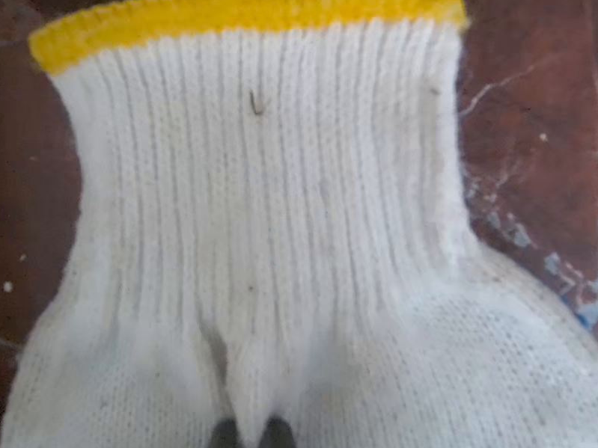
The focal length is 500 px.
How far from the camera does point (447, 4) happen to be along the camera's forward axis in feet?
0.285

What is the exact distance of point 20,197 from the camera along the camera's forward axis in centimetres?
9.5

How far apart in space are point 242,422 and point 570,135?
0.079 m

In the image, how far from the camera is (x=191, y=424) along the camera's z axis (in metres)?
0.091

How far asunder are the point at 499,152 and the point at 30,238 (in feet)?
0.305

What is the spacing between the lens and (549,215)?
103mm

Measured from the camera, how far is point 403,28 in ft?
0.284

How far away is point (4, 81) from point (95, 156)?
0.082 feet

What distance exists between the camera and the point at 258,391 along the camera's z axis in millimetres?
91

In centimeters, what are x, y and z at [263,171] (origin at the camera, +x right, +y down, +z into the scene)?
(-0.7, -0.9, 8.9)

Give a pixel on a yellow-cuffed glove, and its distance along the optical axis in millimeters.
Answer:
(260,200), 90 millimeters

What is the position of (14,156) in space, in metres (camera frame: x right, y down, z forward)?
(-0.056, -0.012, 0.093)

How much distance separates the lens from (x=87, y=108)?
0.086 meters

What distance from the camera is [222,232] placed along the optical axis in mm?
90
